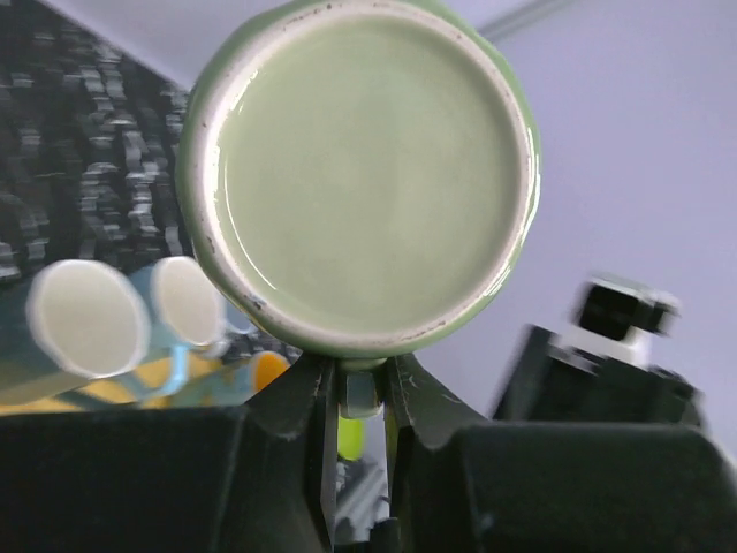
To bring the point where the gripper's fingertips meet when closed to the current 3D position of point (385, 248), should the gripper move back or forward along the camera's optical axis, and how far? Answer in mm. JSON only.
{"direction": "back", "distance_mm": 59}

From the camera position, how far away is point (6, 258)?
14.57 inches

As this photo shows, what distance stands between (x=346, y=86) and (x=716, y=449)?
78 millimetres

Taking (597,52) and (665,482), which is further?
(597,52)

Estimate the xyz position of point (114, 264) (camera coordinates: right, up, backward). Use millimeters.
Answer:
(-272, 17, -474)

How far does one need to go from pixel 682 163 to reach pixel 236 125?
2.929 ft

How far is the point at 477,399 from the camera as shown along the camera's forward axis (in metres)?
0.863

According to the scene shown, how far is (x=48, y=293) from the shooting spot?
0.271 metres

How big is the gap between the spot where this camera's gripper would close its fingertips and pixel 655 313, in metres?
0.262

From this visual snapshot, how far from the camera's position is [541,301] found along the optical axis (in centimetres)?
83.1

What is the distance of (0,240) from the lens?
372 mm

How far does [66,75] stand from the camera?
0.503 meters

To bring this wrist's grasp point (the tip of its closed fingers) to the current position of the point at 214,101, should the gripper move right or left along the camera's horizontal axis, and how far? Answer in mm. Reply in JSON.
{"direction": "left", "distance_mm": 26}

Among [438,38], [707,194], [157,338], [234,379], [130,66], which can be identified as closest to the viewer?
[438,38]

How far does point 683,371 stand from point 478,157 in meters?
0.858

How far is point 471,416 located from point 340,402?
40 millimetres

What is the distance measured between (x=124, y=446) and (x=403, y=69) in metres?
0.079

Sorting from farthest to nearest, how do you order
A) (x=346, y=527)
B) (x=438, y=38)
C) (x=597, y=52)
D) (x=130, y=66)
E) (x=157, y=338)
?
(x=597, y=52) → (x=346, y=527) → (x=130, y=66) → (x=157, y=338) → (x=438, y=38)

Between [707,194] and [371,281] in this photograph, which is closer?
[371,281]

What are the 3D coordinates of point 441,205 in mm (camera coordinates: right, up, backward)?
(14, 15, -89)

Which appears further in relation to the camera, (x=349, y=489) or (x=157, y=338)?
(x=349, y=489)

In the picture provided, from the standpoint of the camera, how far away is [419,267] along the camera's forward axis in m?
0.091

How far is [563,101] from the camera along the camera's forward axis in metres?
0.819

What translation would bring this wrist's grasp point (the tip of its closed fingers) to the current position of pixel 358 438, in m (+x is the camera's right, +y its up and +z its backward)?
(-0.019, -0.274, -0.686)

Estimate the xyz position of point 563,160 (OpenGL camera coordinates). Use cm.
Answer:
(35.5, 22.0, -81.8)

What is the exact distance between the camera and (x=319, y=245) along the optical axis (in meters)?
0.089
